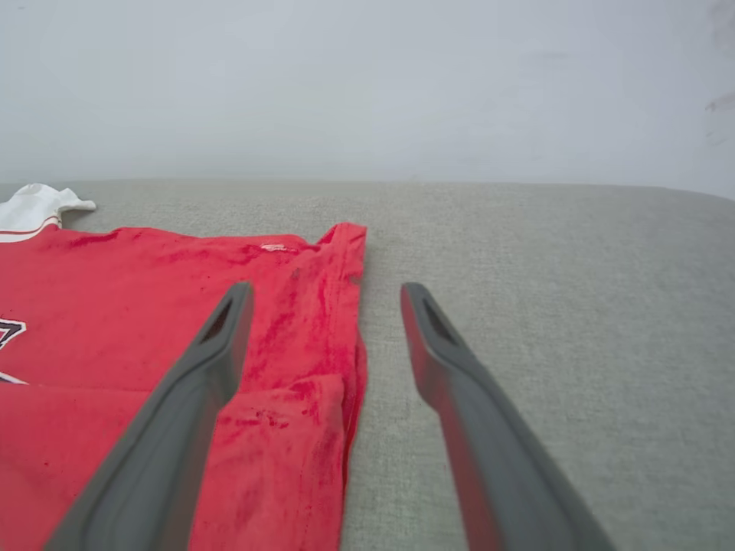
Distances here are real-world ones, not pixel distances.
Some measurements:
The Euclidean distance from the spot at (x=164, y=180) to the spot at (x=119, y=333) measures 244 millimetres.
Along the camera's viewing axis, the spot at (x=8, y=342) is 212 millimetres out.
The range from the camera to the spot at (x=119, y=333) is 219 millimetres.
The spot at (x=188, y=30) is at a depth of 436 millimetres.
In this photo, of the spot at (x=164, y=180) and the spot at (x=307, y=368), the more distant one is the spot at (x=164, y=180).
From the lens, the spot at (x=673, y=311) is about 242 millimetres away.
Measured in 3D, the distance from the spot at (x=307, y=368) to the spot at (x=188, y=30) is 467 millimetres.
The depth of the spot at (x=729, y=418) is 192 millimetres.
